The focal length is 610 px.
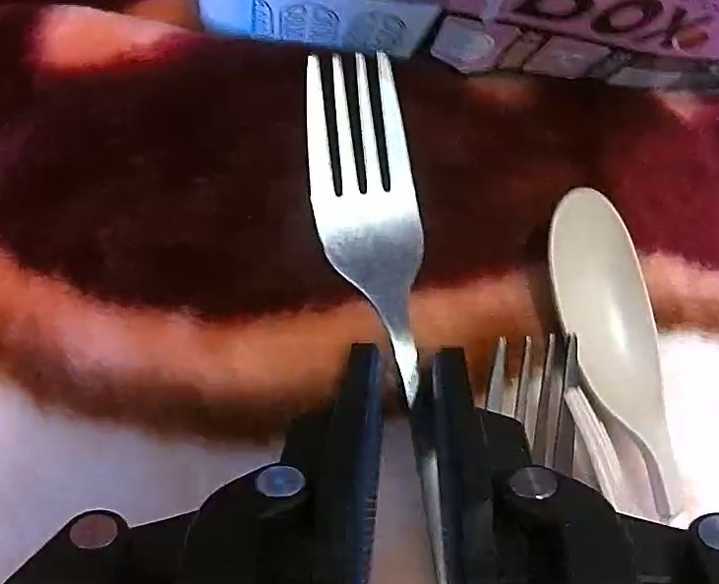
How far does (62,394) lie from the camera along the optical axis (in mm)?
111

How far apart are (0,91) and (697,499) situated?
200 millimetres

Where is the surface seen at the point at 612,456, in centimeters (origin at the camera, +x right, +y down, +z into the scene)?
(5.4, 3.8, 12.2)

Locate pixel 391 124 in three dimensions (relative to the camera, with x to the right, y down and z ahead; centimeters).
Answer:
(0.7, -3.9, 13.9)

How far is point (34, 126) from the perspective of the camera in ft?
0.400

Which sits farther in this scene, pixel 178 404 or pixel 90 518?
pixel 178 404

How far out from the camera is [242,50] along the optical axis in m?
0.138

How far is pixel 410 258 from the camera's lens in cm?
13.4

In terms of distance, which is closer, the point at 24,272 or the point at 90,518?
the point at 90,518

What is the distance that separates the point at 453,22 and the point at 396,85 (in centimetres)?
2.2

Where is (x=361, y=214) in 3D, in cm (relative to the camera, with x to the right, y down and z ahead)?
(0.0, -1.7, 13.4)

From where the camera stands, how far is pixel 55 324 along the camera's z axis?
4.47 inches

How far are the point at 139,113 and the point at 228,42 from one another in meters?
0.029

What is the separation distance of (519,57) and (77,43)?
0.114 metres

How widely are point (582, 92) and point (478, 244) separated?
61 millimetres

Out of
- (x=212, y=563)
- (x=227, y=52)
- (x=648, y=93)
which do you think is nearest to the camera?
(x=212, y=563)

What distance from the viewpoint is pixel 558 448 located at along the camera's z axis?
0.125m

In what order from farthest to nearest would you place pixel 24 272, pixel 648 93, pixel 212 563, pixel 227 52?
pixel 648 93 → pixel 227 52 → pixel 24 272 → pixel 212 563

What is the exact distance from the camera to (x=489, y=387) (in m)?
0.127

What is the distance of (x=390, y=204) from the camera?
0.446 ft

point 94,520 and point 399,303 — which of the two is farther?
point 399,303

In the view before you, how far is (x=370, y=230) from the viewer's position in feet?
0.438
